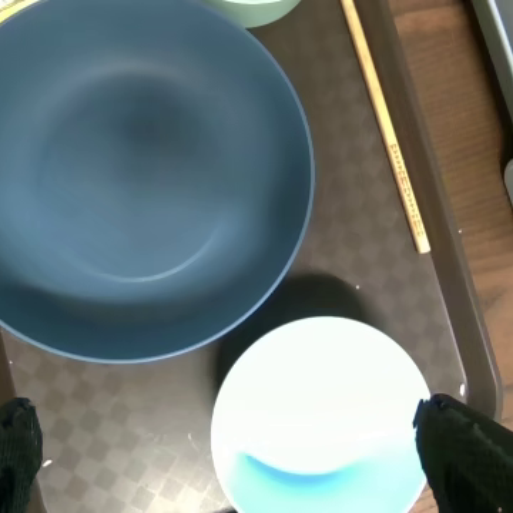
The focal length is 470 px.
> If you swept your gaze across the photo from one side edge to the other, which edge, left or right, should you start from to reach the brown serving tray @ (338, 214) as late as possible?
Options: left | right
left
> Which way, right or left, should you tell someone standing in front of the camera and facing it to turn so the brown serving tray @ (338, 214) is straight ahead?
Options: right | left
left
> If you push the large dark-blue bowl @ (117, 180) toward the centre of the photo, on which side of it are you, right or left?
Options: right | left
left
